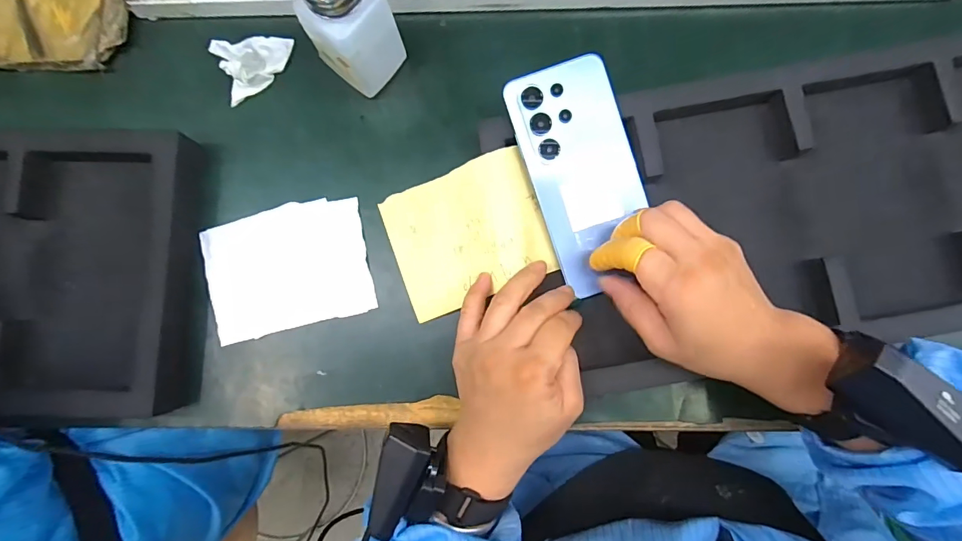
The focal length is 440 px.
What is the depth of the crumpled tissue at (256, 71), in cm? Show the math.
Edge pixels: (208, 50), (292, 50)
True size parallel to the image plane ≈ 7.1 cm
Size in the image = 292 - 208 = 84 px
Distance = focal length * true size / size in the image = 440 * 7.1 / 84 = 37.2 cm
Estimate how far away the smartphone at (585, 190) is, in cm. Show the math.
Edge pixels: (528, 74), (600, 292)
True size parallel to the image plane ≈ 17.3 cm
Size in the image = sqrt((600 - 528)^2 + (292 - 74)^2) = 230 px
Distance = focal length * true size / size in the image = 440 * 17.3 / 230 = 33.1 cm
